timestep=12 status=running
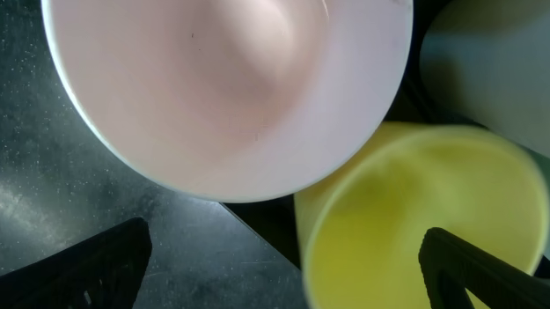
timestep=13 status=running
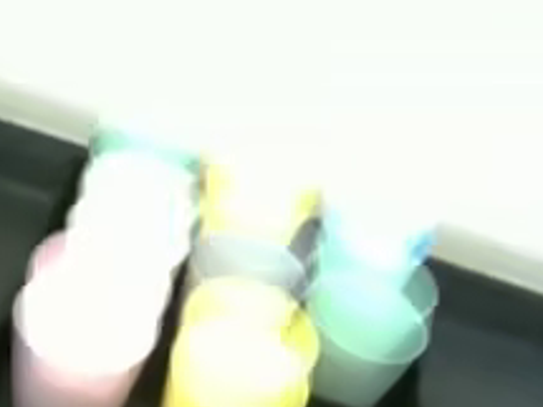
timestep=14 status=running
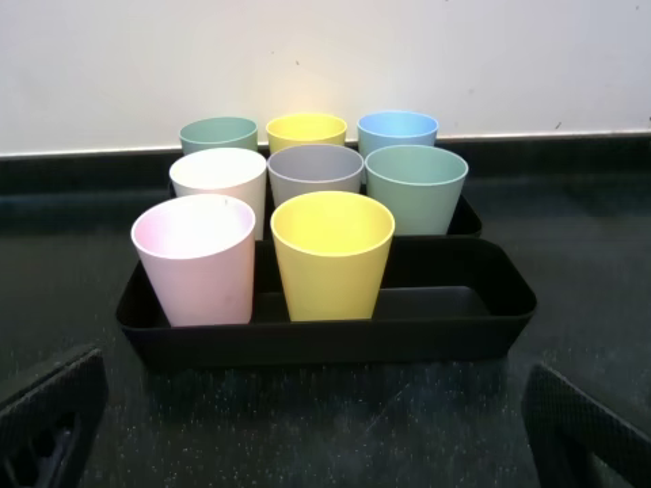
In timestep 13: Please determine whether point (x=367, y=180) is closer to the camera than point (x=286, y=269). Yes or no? no
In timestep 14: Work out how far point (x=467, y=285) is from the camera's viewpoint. 35.1 cm
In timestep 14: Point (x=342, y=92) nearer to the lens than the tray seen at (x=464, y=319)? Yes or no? no
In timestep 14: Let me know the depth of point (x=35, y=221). 44.6 cm
